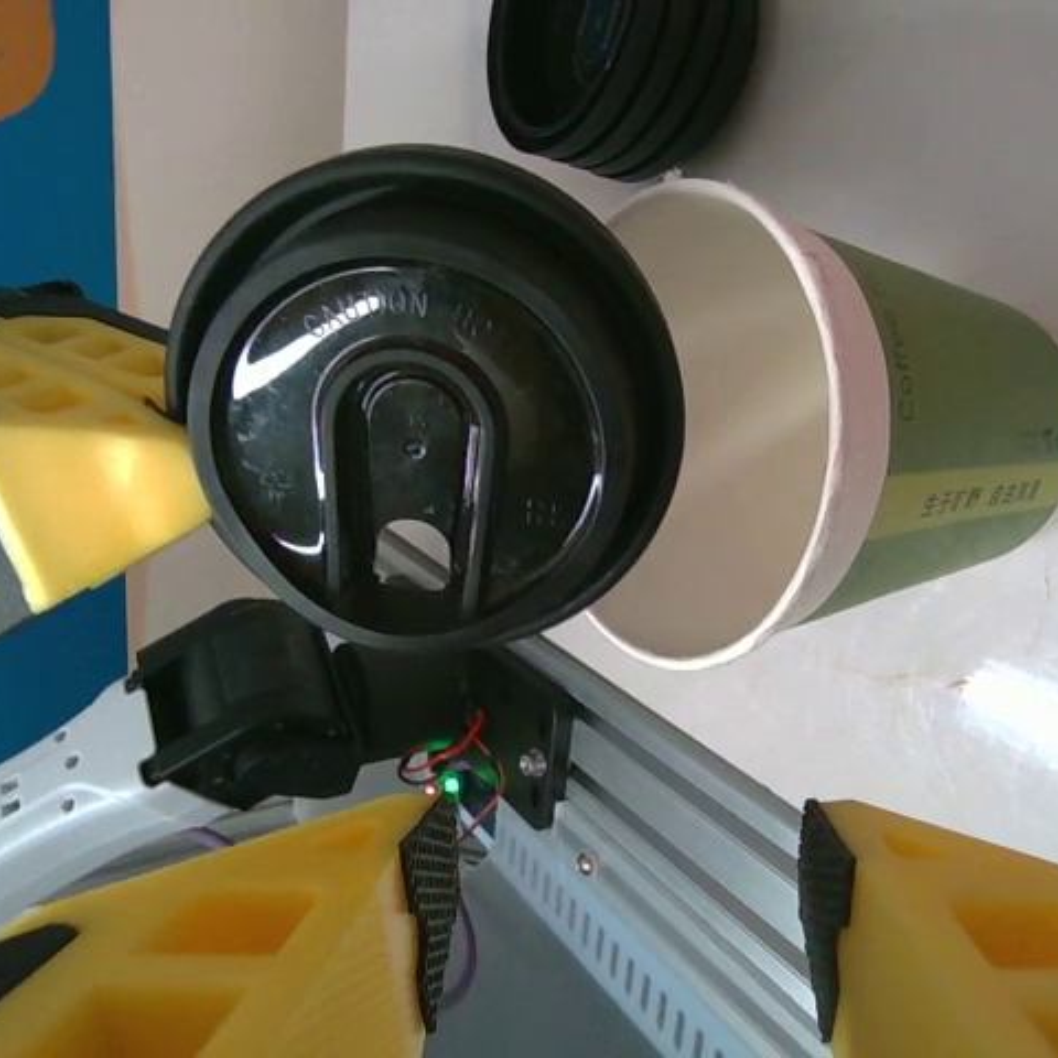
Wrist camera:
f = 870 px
**Question:** Does the black lid at (424,358) measure wider than 200 millimeters across?
A. Yes
B. No
**Answer:** B.

**Question:** What distance separates the cup at (889,428) from the black lid at (424,358)?
A. 33 millimeters
B. 71 millimeters
**Answer:** B.

**Question:** What depth would a depth sensor at the camera report for the cup?
A. 237 millimeters
B. 133 millimeters
C. 75 millimeters
D. 42 millimeters
**Answer:** B.

**Question:** i need the depth for the black lid at (424,358)
A. 128 millimeters
B. 404 millimeters
C. 716 millimeters
D. 228 millimeters
**Answer:** A.

